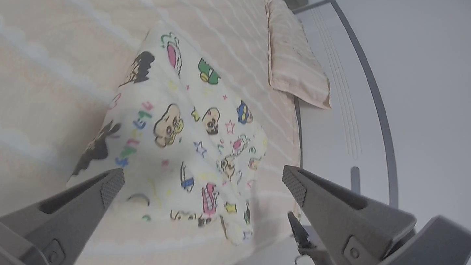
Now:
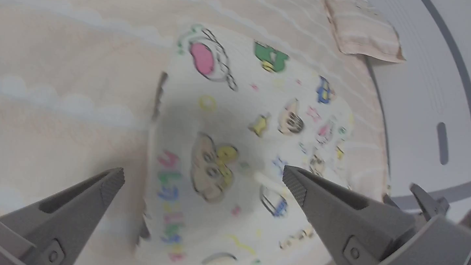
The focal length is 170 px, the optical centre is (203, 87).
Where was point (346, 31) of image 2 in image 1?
[280, 70]
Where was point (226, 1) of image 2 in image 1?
[174, 13]
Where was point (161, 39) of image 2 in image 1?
[112, 25]
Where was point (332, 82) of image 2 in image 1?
[251, 106]
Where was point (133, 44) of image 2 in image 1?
[90, 21]
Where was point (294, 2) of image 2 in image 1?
[238, 32]
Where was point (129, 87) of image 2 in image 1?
[76, 51]
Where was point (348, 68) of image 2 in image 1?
[272, 100]
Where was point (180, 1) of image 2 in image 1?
[137, 2]
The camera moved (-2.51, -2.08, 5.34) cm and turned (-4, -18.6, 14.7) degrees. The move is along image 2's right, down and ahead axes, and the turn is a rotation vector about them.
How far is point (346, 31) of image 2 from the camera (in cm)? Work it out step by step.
In image 1: (280, 70)
Lens distortion: too large to triangulate
Depth by eye ≈ 43.6 cm
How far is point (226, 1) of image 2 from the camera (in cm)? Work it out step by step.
In image 1: (174, 13)
Lens distortion: too large to triangulate
Depth by eye ≈ 21.5 cm
